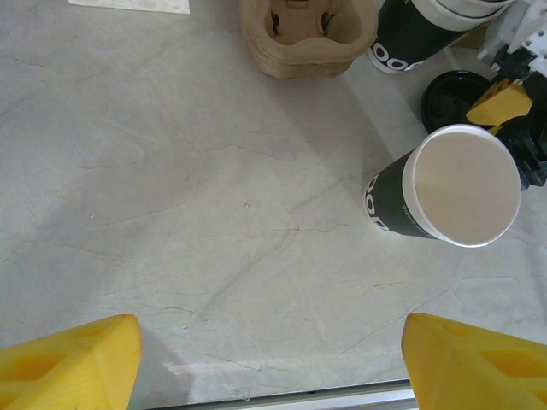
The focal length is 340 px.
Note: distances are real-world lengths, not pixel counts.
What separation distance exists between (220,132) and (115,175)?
104mm

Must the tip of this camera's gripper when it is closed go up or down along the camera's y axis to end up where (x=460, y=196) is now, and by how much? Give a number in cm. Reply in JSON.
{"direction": "up", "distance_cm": 4.3}

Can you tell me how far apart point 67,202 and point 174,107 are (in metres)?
0.129

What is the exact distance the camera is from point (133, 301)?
29.4cm

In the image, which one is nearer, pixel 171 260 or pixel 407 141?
pixel 171 260

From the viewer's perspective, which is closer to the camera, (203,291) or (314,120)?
(203,291)

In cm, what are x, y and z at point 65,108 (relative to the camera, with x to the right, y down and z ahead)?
(-18.4, -8.9, 30.2)

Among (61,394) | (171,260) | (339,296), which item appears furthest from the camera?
(339,296)

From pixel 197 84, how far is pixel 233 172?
0.094 m

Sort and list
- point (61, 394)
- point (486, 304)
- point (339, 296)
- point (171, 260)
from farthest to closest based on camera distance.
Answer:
1. point (486, 304)
2. point (339, 296)
3. point (171, 260)
4. point (61, 394)

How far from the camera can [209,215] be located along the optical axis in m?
0.313

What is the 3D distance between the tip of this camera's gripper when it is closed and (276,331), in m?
0.234

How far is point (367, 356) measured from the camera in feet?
1.062

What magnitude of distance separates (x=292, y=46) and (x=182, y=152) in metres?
0.136

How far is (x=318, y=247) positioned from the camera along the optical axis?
327 millimetres

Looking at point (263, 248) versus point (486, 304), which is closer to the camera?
point (263, 248)

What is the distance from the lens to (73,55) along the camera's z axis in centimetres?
30.7

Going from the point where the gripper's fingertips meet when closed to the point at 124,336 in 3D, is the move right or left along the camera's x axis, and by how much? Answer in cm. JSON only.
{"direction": "left", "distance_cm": 3.7}

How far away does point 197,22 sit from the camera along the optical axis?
1.083 feet

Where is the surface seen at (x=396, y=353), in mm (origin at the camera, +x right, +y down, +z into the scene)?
(126, 145, 329)

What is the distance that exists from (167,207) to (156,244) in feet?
0.115

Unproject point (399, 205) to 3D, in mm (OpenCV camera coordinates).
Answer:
(101, -1, 257)

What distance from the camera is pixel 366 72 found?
356 mm

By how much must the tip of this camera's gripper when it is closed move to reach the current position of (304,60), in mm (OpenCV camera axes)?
(27, -149, 169)

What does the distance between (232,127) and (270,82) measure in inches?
2.42

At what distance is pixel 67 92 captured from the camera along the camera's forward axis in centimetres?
30.3

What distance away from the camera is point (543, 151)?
0.805ft
